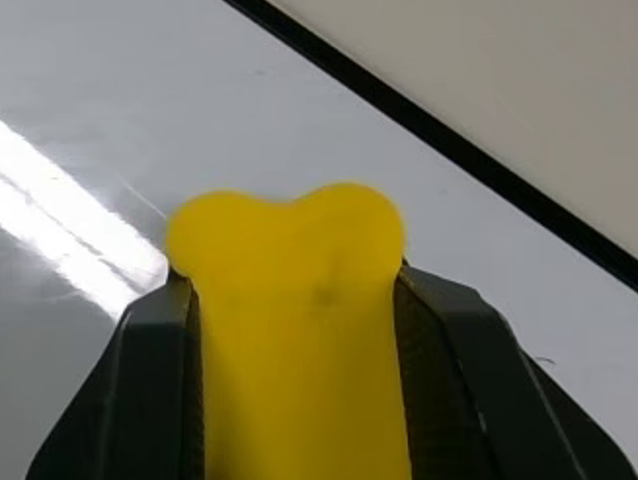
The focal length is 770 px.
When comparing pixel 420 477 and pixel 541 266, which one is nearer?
pixel 420 477

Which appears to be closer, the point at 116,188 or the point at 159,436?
the point at 159,436

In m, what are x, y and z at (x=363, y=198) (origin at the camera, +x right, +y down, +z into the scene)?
(0.006, -0.006, 0.104)

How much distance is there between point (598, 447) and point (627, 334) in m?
0.06

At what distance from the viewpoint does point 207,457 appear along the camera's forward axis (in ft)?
0.30

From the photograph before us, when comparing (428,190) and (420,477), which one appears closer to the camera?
(420,477)

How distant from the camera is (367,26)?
0.14 m

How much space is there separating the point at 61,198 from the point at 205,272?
0.121 ft

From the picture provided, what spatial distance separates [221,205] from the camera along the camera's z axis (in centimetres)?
10.2

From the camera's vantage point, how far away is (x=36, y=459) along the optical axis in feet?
0.22

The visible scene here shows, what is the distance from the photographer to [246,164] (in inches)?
4.91

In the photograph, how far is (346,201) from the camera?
0.10 metres

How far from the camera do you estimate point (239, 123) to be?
0.415ft

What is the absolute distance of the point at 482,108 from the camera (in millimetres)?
133

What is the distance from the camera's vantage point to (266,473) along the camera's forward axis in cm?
9.1

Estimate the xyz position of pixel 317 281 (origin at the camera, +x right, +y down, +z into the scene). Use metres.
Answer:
(0.000, 0.005, 0.099)

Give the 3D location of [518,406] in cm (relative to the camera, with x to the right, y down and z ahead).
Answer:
(1.8, 1.5, 7.2)

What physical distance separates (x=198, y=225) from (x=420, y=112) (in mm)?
48

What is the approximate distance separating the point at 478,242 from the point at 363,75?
0.112 feet

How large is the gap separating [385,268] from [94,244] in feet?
0.16

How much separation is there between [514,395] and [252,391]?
33mm
